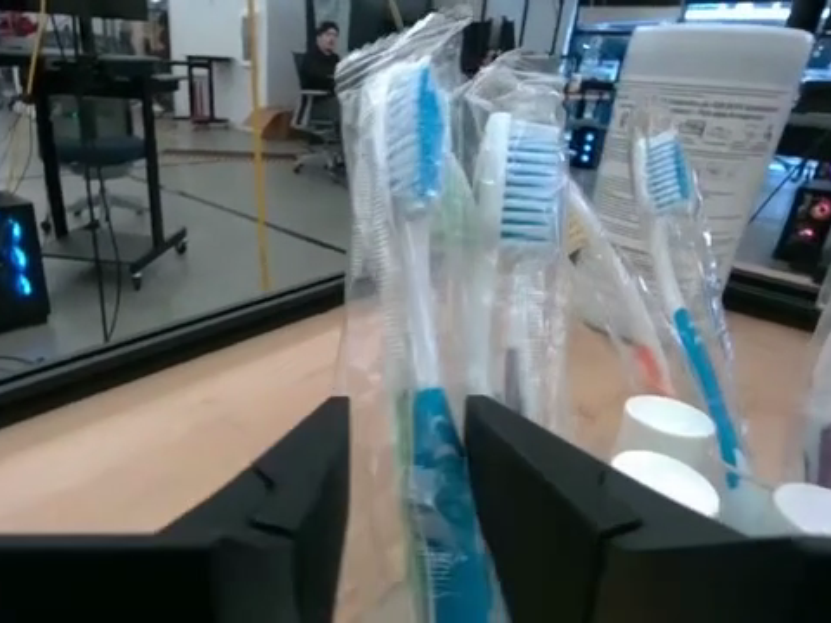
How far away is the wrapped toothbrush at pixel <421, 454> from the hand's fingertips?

Around 8 millimetres to the wrapped toothbrush at pixel <421, 454>.

